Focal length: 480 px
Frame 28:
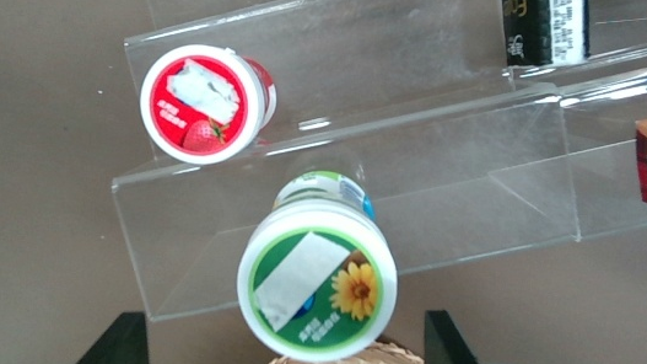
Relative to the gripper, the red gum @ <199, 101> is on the left.
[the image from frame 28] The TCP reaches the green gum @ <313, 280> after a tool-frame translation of 8mm right, 10mm up and 4mm forward.
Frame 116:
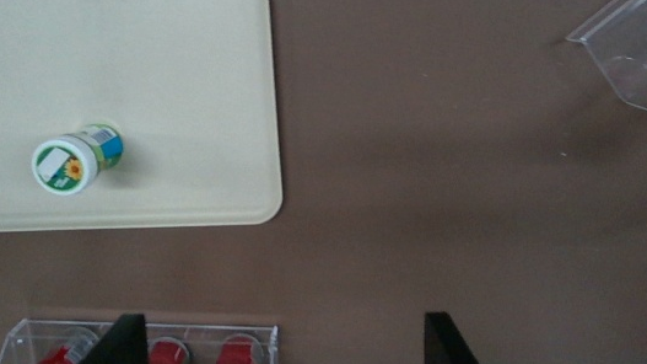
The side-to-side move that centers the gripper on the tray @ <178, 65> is 138mm left.
